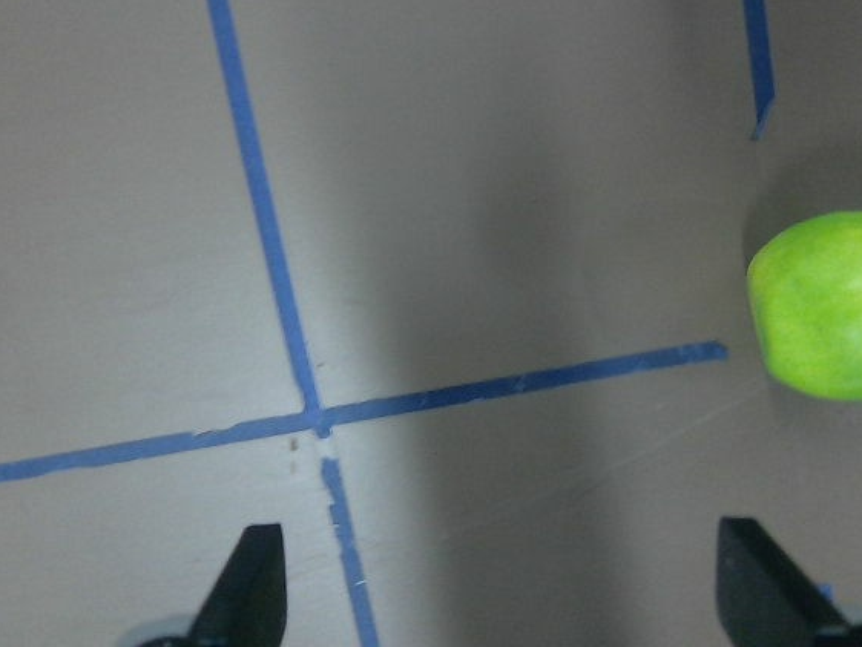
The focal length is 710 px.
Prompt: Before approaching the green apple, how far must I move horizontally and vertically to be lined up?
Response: 150 mm right, 41 mm up

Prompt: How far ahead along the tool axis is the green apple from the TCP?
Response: 139 mm

